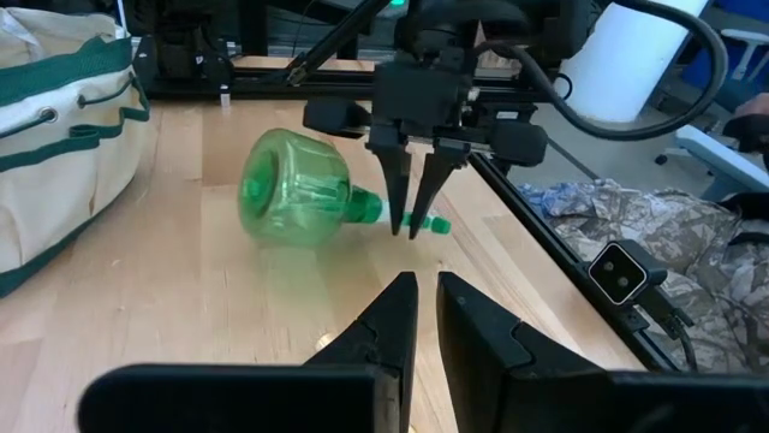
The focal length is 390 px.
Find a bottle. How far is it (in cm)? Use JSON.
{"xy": [300, 191], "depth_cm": 27.7}
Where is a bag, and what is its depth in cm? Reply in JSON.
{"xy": [60, 143], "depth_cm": 25.5}
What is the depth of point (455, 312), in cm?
8.3
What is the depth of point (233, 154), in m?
0.45
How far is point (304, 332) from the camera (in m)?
0.29
